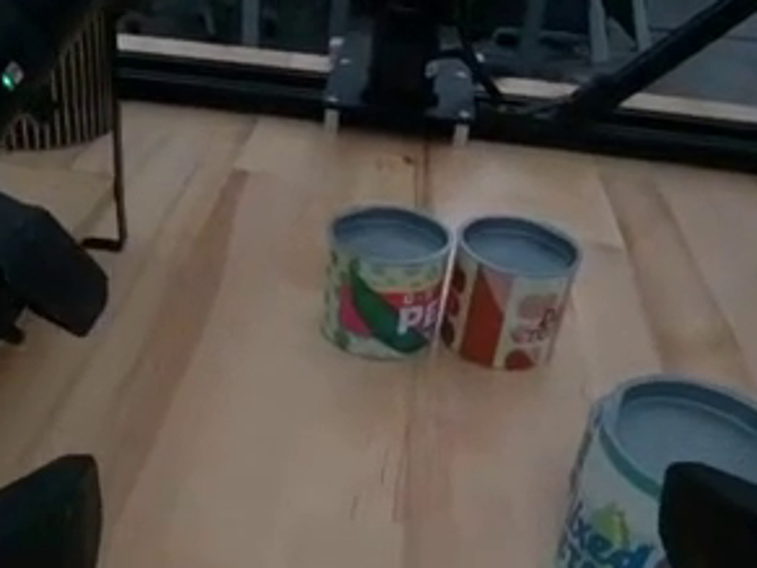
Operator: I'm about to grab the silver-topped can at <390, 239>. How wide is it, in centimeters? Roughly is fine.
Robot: Approximately 6 cm.
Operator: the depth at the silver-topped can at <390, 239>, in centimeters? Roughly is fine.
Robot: Roughly 44 cm.
